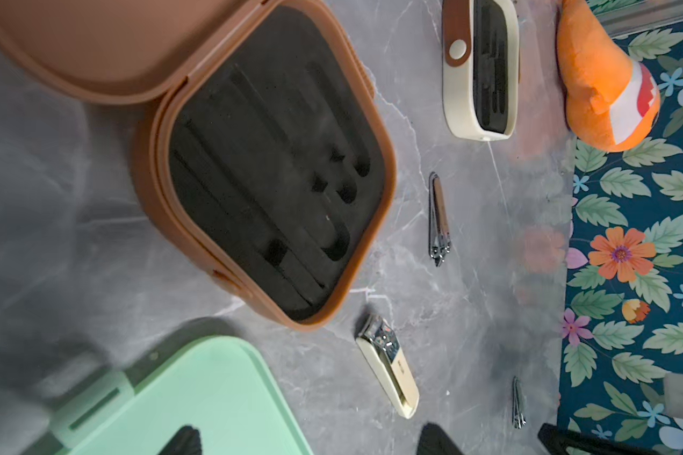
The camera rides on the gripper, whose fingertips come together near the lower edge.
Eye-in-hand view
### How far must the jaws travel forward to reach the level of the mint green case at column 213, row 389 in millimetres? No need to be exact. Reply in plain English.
The approach depth from the fingertips to the mint green case at column 213, row 389 is about 37 millimetres.

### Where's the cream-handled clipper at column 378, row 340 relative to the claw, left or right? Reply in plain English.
Aligning the TCP with the cream-handled clipper at column 378, row 340 requires a shift to the right.

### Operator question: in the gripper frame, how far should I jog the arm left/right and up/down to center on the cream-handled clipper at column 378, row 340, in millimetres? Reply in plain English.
The sideways and vertical offset from the gripper's axis to the cream-handled clipper at column 378, row 340 is 34 millimetres right and 51 millimetres down.

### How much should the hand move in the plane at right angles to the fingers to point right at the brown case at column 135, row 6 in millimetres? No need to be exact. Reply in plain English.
The gripper is lined up with the brown case at column 135, row 6 once it moves 51 millimetres left and 97 millimetres up.

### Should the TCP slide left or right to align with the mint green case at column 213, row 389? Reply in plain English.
The mint green case at column 213, row 389 is positioned to the gripper's left.

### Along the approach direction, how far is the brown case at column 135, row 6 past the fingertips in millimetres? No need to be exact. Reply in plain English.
The brown case at column 135, row 6 lies ahead of the gripper tips, along the gripper axis, by 55 millimetres.

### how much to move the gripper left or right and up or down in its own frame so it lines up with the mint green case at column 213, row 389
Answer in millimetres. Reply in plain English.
Aligning the claw with the mint green case at column 213, row 389 in gripper coordinates takes 40 millimetres left and 23 millimetres down.

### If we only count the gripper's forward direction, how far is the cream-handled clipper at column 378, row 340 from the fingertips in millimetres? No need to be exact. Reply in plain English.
The fingertips would draw even with the cream-handled clipper at column 378, row 340 after a forward move of 94 millimetres.

